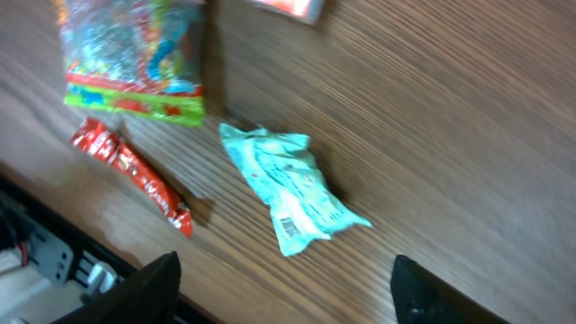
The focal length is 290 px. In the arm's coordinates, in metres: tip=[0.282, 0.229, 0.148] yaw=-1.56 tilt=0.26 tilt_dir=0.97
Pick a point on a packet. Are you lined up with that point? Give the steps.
Packet: at (130, 39)
Spot straight below the gripper: (326, 151)
Gap right in the picture: about -0.153 m
Gap up in the picture: about 0.088 m
Picture right, in the arm's axes = (cos(yaw), sin(yaw)) = (cos(-1.56), sin(-1.56)) = (0.011, -1.000)
Picture up, in the arm's axes = (-sin(yaw), cos(yaw)) = (1.000, 0.011)
Move = gap right * picture right + gap up * picture up = -0.153 * (0.011, -1.000) + 0.088 * (1.000, 0.011) = (0.086, 0.154) m
Goal = tip + move = (0.282, 0.229) + (0.086, 0.154) = (0.368, 0.383) m
Distance to move = sqrt(0.086^2 + 0.154^2) = 0.176 m
Lined up (within 0.02 m)? 0.176 >= 0.02, so no
